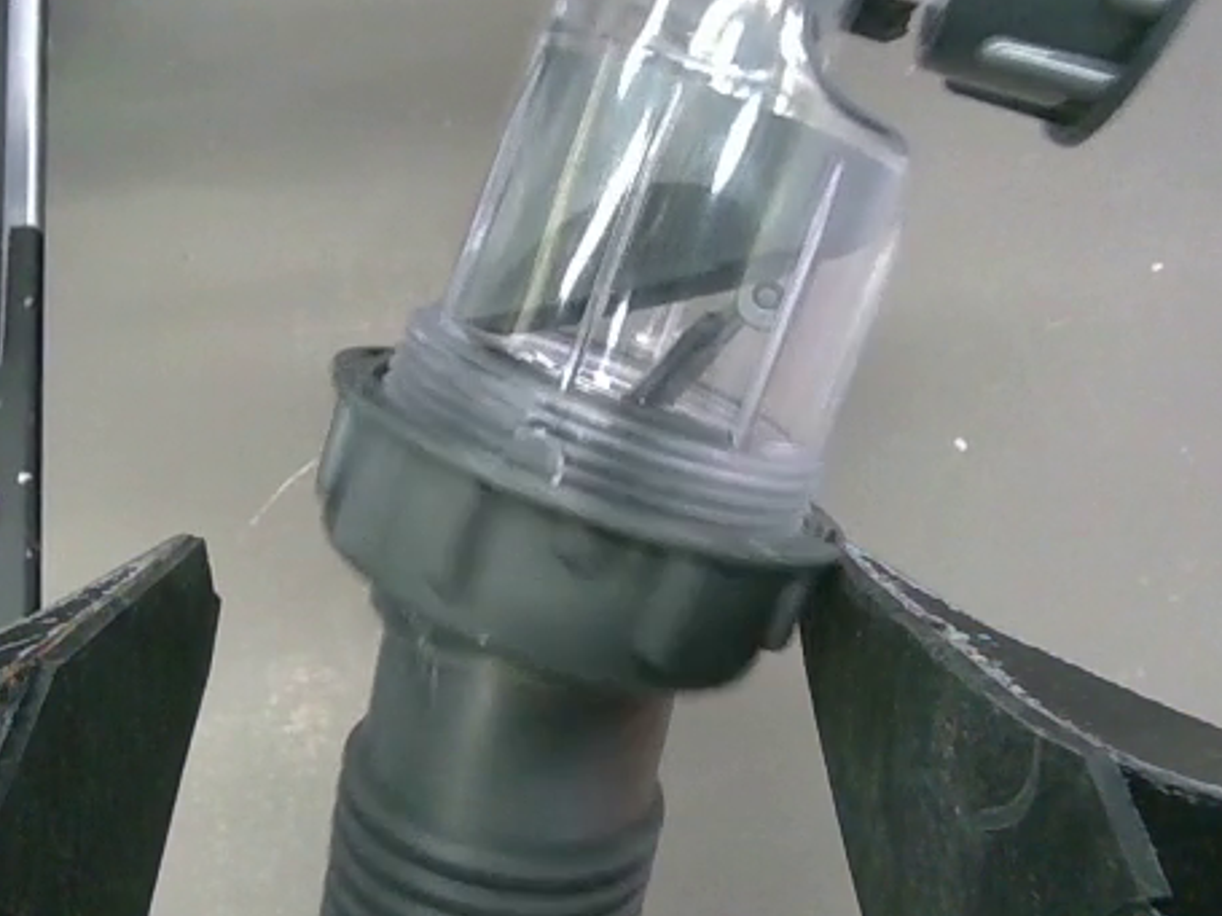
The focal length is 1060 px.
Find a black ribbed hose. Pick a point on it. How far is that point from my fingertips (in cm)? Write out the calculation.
Where the fingertips would meet: at (507, 560), depth ≈ 14.9 cm
Black ribbed hose: at (495, 831), depth ≈ 12.2 cm
Ahead = object depth - fingertip depth = 12.2 - 14.9 = -2.7 cm
Right of the fingertips ≈ -0.1 cm
Down from the fingertips ≈ 2.8 cm
Total distance = sqrt(ahead^2 + right^2 + down^2) = sqrt((-2.7)^2 + (-0.1)^2 + 2.8^2) = 3.9 cm
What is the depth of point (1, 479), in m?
0.305
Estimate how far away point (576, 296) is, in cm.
11.2
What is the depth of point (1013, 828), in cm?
8.6
